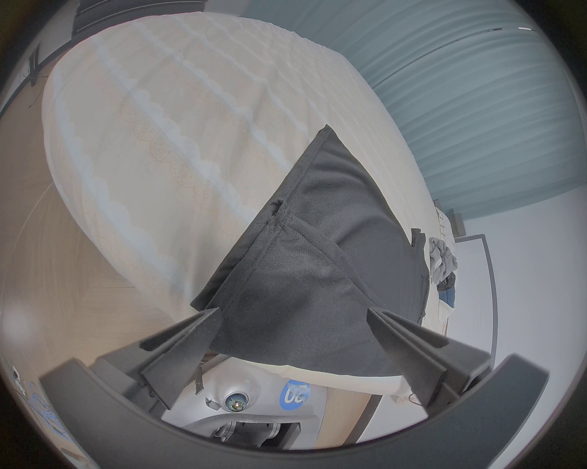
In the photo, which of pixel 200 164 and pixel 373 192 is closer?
pixel 200 164

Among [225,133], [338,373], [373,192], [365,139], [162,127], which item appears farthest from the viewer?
[365,139]

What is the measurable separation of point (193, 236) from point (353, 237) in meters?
0.189

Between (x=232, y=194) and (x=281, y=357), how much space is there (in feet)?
0.501

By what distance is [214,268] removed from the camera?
112 mm

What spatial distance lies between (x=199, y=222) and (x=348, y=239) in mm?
172

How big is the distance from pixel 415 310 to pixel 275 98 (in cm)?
59.4

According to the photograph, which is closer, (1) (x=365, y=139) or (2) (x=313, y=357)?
(2) (x=313, y=357)

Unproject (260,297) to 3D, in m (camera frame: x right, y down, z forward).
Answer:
(-0.026, 0.051, 0.120)

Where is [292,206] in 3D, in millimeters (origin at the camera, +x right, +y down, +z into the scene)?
(0, -28, 159)

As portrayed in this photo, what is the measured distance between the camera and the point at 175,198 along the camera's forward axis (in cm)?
10.1

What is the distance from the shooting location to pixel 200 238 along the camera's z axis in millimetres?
109

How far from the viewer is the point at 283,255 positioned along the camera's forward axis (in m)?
0.141

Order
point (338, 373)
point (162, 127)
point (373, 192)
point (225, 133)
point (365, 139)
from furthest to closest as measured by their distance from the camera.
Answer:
point (365, 139)
point (373, 192)
point (338, 373)
point (225, 133)
point (162, 127)

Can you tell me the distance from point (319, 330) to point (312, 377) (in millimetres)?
80

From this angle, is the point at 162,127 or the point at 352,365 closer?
the point at 162,127

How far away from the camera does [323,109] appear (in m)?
0.249

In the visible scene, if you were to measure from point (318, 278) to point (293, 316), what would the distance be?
0.045m

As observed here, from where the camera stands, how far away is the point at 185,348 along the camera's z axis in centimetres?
5.4

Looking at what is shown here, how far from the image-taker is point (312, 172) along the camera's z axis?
0.615 feet

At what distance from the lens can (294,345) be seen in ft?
0.428

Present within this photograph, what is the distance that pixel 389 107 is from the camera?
0.986 meters

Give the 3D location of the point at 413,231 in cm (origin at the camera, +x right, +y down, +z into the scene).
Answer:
(37.7, -0.7, 42.1)
